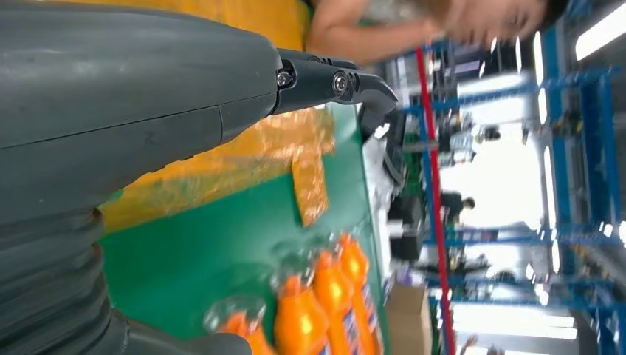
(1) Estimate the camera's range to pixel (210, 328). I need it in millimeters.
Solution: 323 mm
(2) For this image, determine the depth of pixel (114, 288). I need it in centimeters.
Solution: 24 cm
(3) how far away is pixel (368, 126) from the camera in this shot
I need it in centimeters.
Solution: 94 cm
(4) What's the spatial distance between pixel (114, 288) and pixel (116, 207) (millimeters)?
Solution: 62 mm
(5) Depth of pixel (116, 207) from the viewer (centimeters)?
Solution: 25 cm
